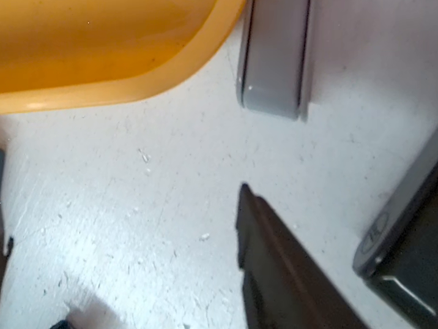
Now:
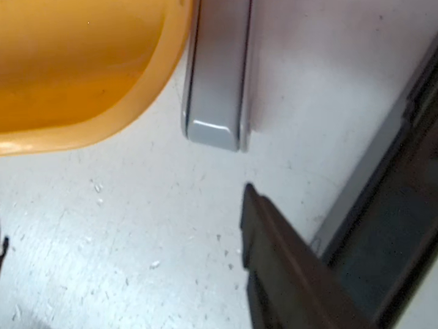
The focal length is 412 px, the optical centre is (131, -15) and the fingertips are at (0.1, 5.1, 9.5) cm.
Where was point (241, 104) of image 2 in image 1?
[301, 73]
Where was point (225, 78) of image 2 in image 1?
[284, 46]
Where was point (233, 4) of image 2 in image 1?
out of view
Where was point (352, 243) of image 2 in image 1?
[421, 223]
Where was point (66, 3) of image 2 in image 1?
out of view
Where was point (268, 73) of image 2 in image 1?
[328, 43]
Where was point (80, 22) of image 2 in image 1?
out of view
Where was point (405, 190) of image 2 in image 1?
out of view
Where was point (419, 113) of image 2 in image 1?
out of view
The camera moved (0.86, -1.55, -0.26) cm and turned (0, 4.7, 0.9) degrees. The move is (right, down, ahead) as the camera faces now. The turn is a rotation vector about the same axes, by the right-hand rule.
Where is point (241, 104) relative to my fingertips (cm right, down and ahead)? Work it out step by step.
Same point in image 1: (301, 73)
Lens distortion: small
Corrected for the turn = (301, 73) rotated by (0, -4.7, -0.9) degrees = (264, 68)
Shift in y = 68 − 104 = -36 px
Pixels from centre = 68 − (-15) = 83 px
Depth = (focal length × move down − pixels from centre × move ahead) ÷ shift = (412 × (-1.55) − 83 × (-0.26)) ÷ (-36) = (-638.6 − (-21.58)) ÷ (-36) = -617.02 ÷ (-36) = 17.1 cm
Right of the camera ≈ 4.6 cm
Down from the camera ≈ 4.6 cm
Offset = (right, down, depth) − fingertips = (4.6, 4.6, 17.1) − (0.1, 5.1, 9.5) = (4.5, -0.5, 7.6) cm
Between the fingers? no
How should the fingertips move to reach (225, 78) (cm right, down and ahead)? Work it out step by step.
Same point in image 1: (284, 46)
Lens distortion: small, but non-square pixels can throw off triangulation
Depth by eye ≈ 17.0 cm
Right of the camera ≈ 3.9 cm
Down from the camera ≈ 3.6 cm
Offset = (right, down, depth) − fingertips = (3.9, 3.6, 17.0) − (0.1, 5.1, 9.5) = (3.8, -1.5, 7.5) cm
Between the fingers? no
